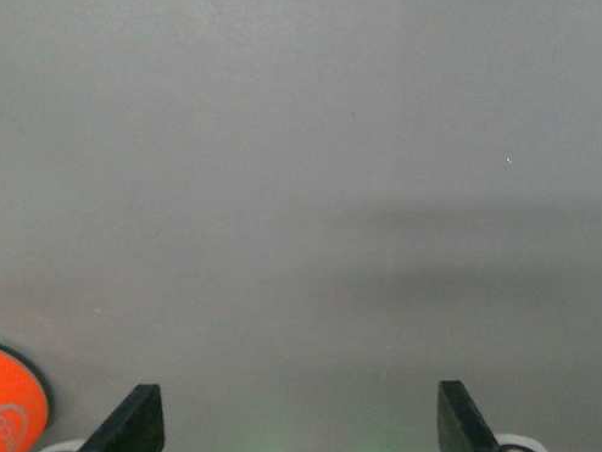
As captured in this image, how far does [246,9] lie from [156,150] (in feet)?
0.614

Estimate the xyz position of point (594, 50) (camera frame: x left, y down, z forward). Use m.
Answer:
(-0.325, -0.195, 0.502)

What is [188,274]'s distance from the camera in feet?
1.983

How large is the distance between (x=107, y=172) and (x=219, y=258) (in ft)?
0.543

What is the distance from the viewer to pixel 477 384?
2.076 ft

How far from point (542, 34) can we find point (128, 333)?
0.618 metres

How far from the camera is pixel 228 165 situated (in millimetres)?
561

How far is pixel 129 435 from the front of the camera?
0.425 feet

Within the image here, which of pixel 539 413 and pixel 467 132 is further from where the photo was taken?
pixel 539 413

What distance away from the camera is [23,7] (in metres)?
0.521

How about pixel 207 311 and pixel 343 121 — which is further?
pixel 207 311

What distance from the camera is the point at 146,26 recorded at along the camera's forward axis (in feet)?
1.705

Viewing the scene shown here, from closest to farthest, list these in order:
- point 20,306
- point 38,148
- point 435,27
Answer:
point 435,27 < point 38,148 < point 20,306

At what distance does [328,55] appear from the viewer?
0.519 m

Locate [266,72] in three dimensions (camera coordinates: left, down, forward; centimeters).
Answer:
(3.8, -16.9, 52.8)

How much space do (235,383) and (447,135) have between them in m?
0.426

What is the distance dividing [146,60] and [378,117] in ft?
0.864

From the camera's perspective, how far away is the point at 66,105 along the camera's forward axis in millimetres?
549

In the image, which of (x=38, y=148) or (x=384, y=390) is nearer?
(x=38, y=148)

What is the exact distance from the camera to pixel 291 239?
0.584 metres

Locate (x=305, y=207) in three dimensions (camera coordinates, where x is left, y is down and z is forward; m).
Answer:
(-0.006, -0.022, 0.571)

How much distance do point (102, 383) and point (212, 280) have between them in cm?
22.2

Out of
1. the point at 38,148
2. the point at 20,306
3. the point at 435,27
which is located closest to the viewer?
the point at 435,27
